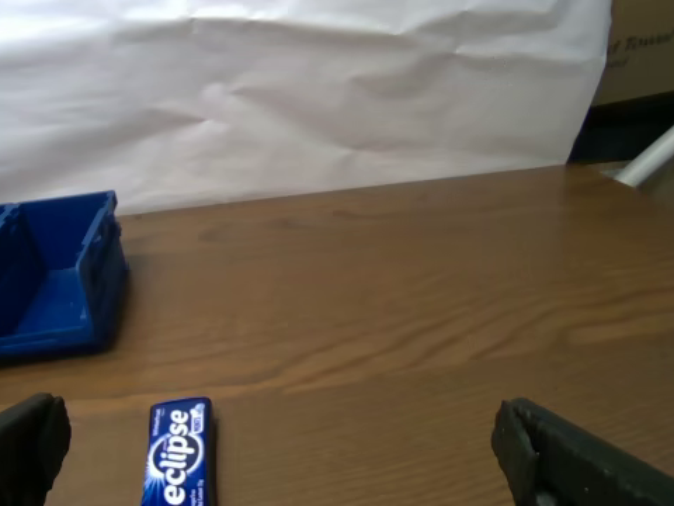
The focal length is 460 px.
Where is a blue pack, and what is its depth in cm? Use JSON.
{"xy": [180, 482], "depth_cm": 24.7}
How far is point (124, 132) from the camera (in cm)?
54.9
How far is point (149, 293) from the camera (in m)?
0.448
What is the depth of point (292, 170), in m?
0.607
